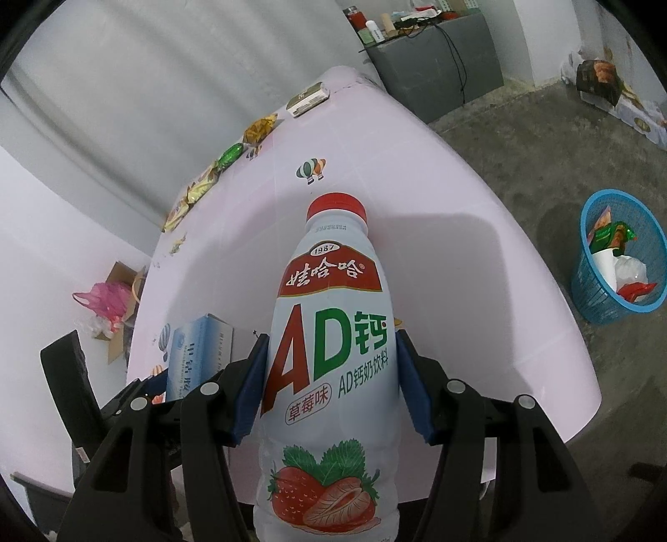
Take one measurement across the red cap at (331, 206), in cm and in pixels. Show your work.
True size ≈ 3.5 cm
Opposite edges: (309, 205), (364, 208)
Size in the image = √((364 - 309)² + (208 - 205)²) = 55 px
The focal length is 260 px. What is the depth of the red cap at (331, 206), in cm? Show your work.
Depth = focal length × true size / size in the image = 260 × 3.5 / 55 = 16.5 cm
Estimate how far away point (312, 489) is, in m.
0.06
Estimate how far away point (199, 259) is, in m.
0.34
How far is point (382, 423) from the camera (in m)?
0.08
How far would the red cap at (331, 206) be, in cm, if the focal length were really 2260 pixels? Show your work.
Depth = focal length × true size / size in the image = 2260 × 3.5 / 55 = 143.8 cm
